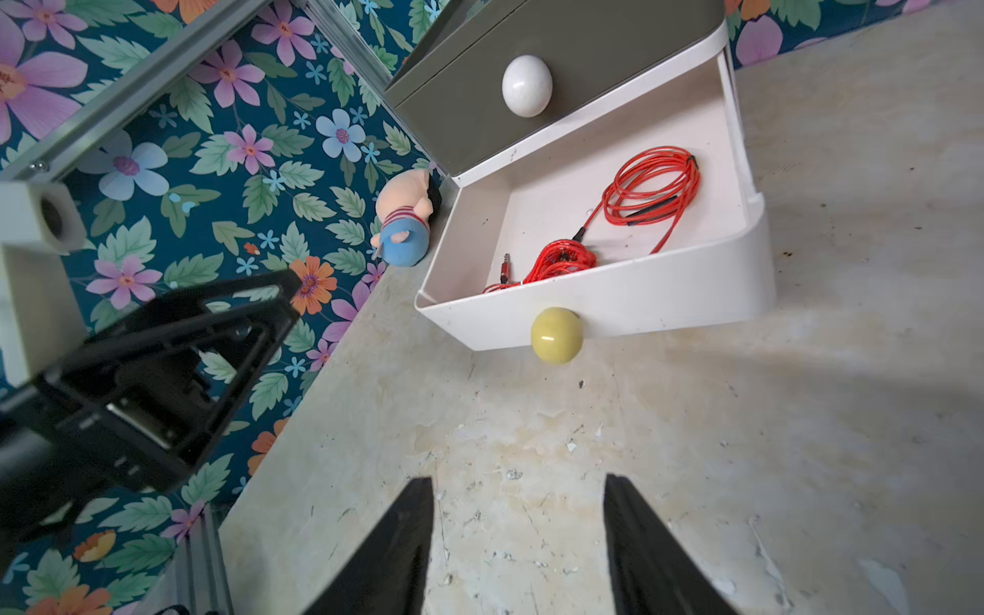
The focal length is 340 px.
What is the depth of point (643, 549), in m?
0.07
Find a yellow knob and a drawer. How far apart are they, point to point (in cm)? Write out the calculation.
Yellow knob: at (558, 329), depth ≈ 17.5 cm
Drawer: at (596, 41), depth ≈ 18.2 cm
Difference in the image plane ≈ 14.3 cm
Depth difference = 18.2 − 17.5 = 0.7 cm
Total distance = √(difference in the image plane² + depth difference²) = √(14.3² + 0.7²) = 14.3 cm
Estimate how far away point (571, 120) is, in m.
0.22
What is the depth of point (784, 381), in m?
0.20
